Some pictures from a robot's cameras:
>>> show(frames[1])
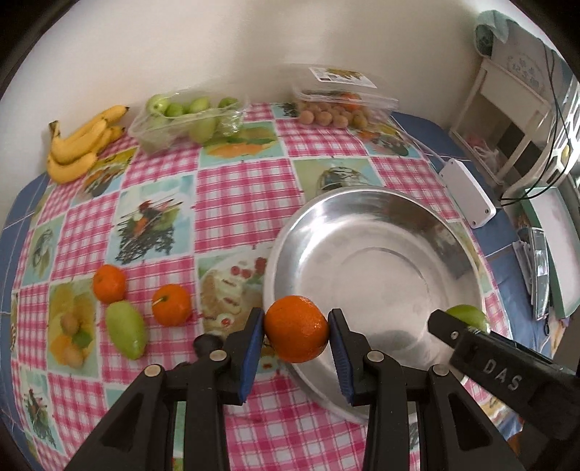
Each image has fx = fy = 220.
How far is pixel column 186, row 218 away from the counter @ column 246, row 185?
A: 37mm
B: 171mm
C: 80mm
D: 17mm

C

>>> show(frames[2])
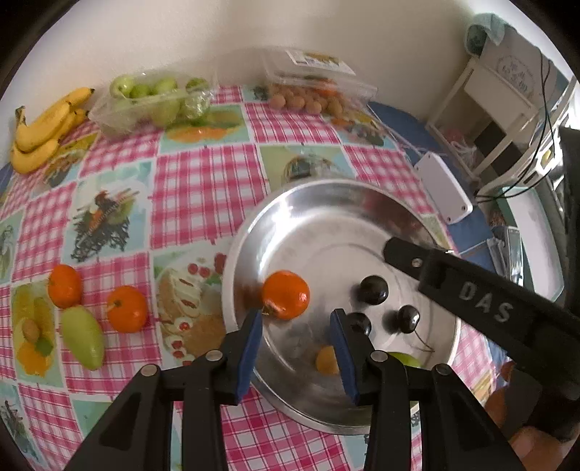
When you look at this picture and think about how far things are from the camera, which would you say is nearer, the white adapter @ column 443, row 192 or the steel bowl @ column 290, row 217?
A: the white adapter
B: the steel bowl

B

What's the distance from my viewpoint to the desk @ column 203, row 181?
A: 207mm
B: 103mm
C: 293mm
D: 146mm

A

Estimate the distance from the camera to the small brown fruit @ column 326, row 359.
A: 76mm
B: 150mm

B

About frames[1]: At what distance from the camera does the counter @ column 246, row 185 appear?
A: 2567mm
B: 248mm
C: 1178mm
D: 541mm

B

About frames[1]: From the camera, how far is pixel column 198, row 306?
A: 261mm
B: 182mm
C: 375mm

B

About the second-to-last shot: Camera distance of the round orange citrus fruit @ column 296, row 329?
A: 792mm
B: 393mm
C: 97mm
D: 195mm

C

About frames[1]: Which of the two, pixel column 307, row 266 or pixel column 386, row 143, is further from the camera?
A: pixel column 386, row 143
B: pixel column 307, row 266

A

